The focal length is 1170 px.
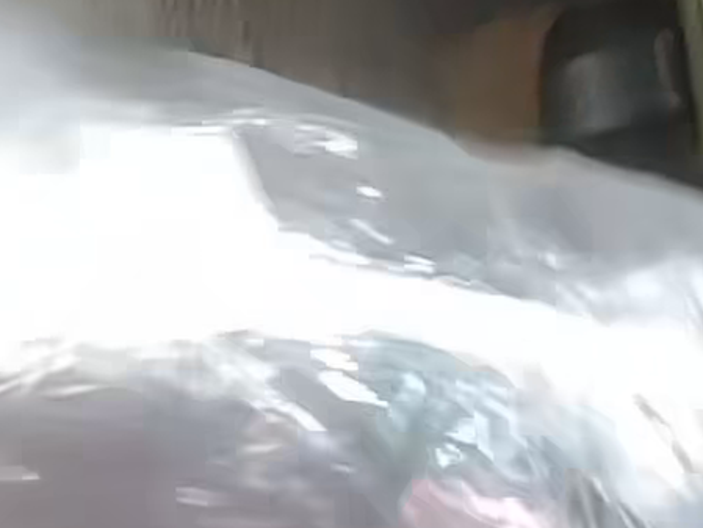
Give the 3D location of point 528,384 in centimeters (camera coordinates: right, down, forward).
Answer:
(5.8, 4.2, 42.6)

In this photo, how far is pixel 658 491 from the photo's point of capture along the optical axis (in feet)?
1.527

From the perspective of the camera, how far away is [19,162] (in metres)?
0.326

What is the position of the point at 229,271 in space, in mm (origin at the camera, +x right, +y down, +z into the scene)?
(-39, 2, 366)

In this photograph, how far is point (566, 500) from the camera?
453 millimetres

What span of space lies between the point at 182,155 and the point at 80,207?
44mm

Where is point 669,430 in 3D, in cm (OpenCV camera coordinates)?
(11.3, 6.1, 46.4)

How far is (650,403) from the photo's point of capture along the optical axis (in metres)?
0.461

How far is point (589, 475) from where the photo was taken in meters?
0.454

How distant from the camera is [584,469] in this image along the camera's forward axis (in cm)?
45.2

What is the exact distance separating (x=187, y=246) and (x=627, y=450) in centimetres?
19.3

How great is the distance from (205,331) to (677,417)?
0.197m

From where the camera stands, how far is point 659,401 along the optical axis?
0.463 metres

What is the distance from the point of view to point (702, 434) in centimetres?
47.0

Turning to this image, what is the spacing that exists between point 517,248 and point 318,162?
0.285 feet

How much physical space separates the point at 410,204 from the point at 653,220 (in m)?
0.134

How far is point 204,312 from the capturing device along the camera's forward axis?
362 millimetres
